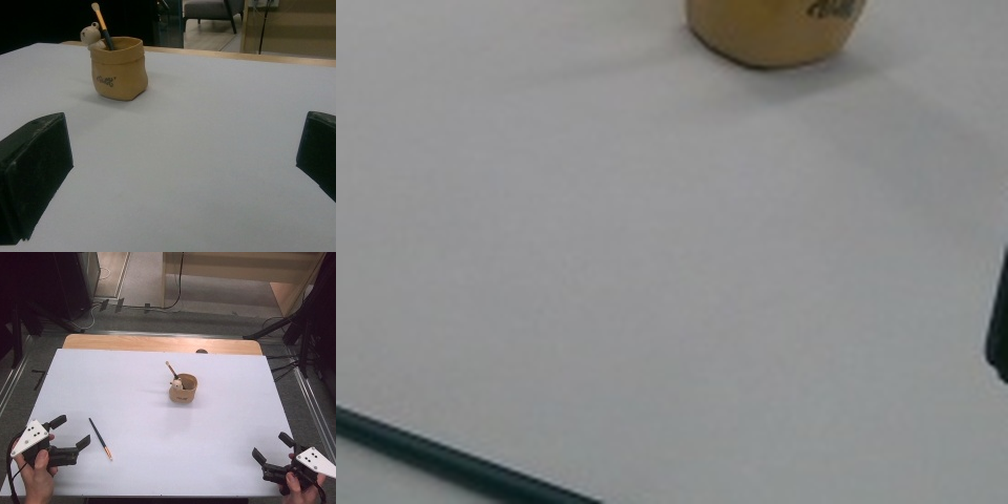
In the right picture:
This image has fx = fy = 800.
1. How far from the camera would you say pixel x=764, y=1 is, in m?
About 0.361 m from the camera.
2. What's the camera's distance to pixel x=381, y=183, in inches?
Roughly 10.2 in.
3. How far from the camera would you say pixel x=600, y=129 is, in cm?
Approximately 31.5 cm.
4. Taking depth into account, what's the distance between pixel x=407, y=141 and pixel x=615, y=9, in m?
0.162 m or so.
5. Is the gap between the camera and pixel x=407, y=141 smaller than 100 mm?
no
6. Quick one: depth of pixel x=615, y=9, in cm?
The depth is 40.1 cm.
